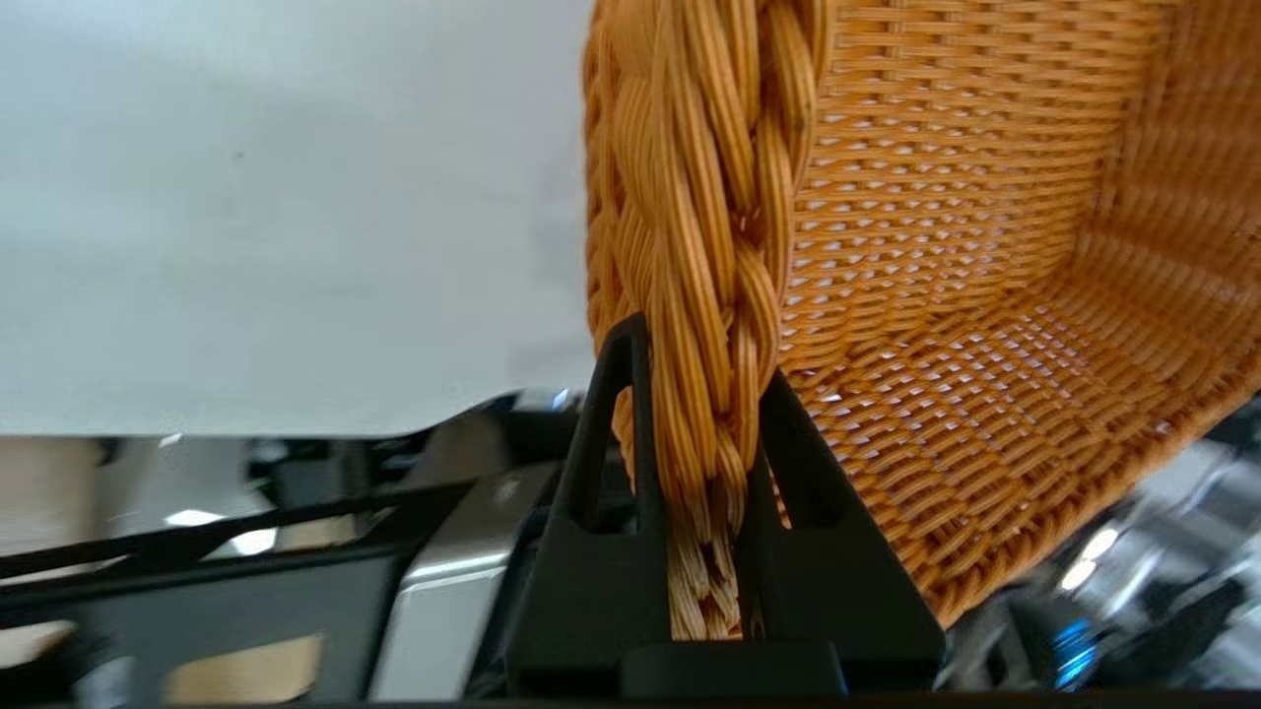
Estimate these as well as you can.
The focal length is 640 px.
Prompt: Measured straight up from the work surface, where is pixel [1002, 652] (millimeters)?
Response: roughly 133 mm

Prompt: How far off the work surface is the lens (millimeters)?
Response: roughly 222 mm

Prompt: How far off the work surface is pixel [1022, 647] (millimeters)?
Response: roughly 140 mm

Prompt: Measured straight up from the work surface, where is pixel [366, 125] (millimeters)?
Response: roughly 0 mm

